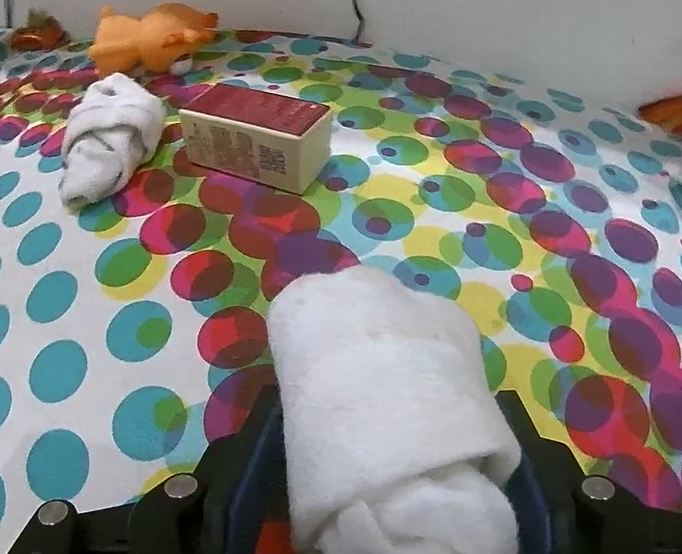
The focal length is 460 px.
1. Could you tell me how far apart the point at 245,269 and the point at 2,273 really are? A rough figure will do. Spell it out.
Ten centimetres
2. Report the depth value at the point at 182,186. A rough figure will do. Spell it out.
Seventeen centimetres
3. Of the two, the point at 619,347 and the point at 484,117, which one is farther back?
The point at 484,117
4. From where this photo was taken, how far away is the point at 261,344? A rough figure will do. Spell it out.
Thirteen centimetres
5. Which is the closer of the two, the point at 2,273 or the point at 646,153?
The point at 2,273
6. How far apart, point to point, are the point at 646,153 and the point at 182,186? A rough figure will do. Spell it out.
Twenty-three centimetres
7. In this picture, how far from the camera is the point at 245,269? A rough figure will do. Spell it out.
Fourteen centimetres
